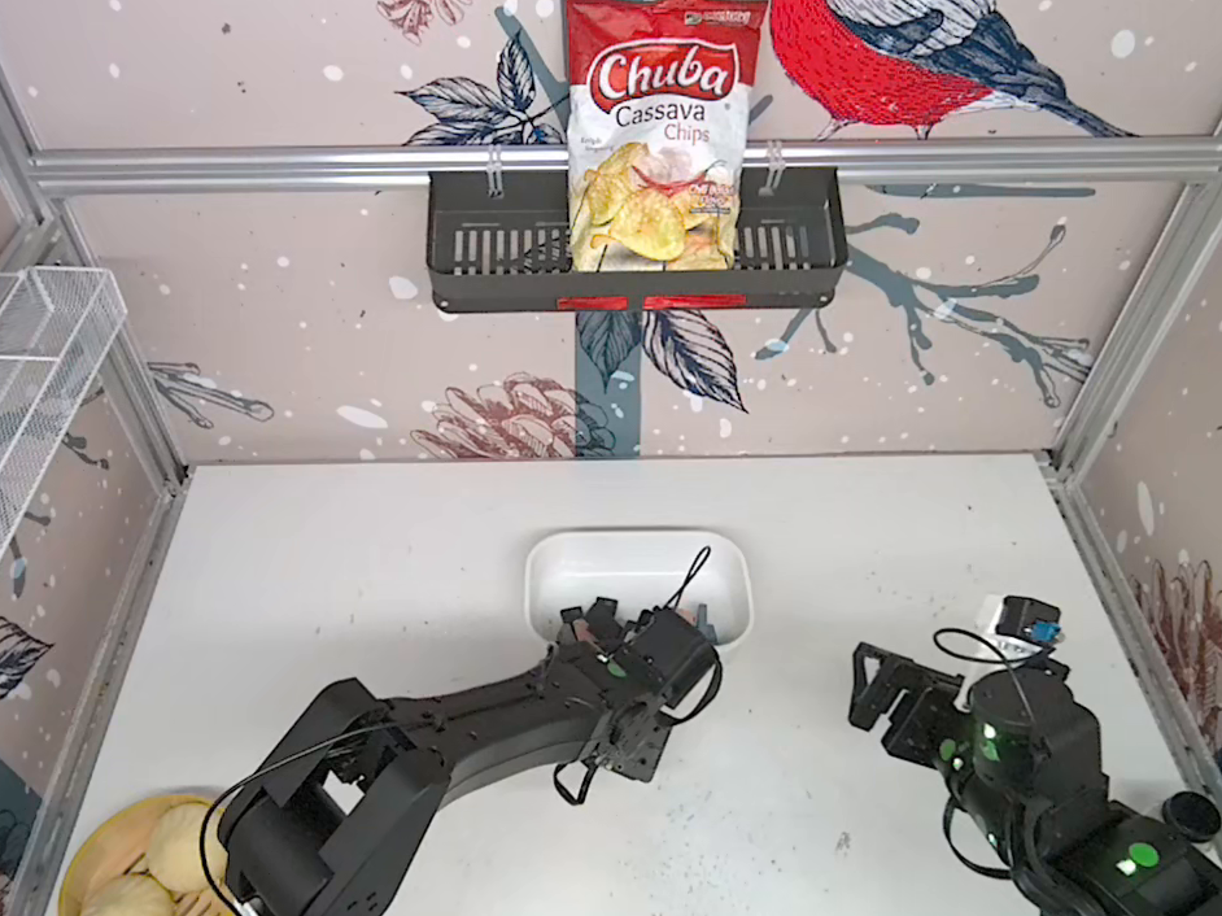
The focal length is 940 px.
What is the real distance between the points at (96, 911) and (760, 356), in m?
0.92
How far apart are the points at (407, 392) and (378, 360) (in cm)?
5.9
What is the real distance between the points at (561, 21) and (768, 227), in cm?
27.9
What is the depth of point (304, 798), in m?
0.53
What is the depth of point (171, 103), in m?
0.91
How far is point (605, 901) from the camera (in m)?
0.87
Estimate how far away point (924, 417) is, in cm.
124.0
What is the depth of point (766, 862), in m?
0.89
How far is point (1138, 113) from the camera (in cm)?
93.8
